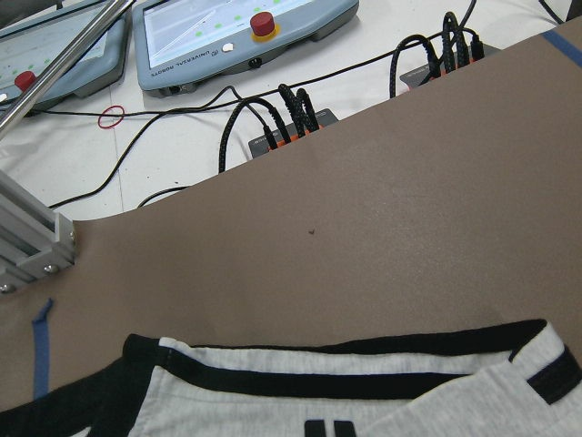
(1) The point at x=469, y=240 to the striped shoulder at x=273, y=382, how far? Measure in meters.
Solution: Roughly 0.132 m.
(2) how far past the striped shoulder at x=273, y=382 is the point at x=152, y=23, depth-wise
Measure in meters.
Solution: Roughly 0.395 m farther from the camera.
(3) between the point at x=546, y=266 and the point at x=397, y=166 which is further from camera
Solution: The point at x=397, y=166 is further away.
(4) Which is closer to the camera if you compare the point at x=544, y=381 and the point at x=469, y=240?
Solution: The point at x=544, y=381 is nearer the lens.
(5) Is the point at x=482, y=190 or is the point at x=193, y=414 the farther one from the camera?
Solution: The point at x=482, y=190, by depth.
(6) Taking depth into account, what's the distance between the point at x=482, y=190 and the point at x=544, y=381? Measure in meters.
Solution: About 0.117 m.
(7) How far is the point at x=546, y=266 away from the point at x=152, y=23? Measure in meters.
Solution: About 0.600 m.
